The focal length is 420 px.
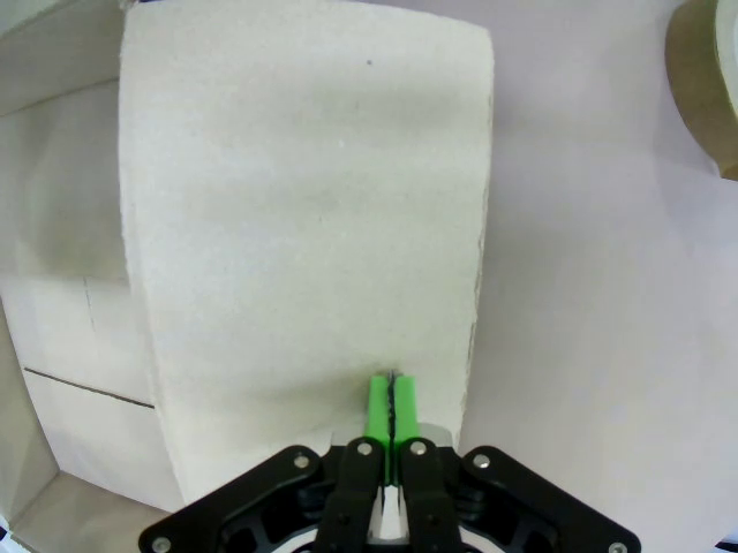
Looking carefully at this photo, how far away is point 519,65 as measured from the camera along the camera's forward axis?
173mm

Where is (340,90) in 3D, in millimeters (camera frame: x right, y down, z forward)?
(-8, -54, 105)

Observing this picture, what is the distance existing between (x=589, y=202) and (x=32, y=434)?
481 millimetres

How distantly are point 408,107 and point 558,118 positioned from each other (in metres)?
0.11

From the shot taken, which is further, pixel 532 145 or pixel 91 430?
pixel 91 430

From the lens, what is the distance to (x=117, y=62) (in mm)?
157

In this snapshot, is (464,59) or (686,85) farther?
(686,85)

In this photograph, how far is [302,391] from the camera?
13.4 centimetres

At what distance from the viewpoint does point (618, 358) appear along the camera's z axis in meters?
0.21

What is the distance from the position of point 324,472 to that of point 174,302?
0.07 m

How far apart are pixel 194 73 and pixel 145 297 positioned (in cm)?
7.0

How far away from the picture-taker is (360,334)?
0.13 metres

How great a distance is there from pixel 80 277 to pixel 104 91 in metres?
0.12

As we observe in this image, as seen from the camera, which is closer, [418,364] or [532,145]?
[418,364]

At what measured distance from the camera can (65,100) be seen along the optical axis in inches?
7.58

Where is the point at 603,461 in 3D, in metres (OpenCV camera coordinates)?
(0.163, 0.122, 0.237)

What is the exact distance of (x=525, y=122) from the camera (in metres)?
0.18

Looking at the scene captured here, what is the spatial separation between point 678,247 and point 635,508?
0.22 m

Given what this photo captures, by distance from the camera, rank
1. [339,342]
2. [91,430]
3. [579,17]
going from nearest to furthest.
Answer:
[339,342] → [579,17] → [91,430]

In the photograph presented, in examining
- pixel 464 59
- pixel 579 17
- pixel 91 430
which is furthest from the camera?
pixel 91 430

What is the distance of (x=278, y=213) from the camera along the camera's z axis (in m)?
0.11

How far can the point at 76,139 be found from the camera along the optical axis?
7.89 inches

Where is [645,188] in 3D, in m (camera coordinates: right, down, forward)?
(0.148, -0.053, 0.183)
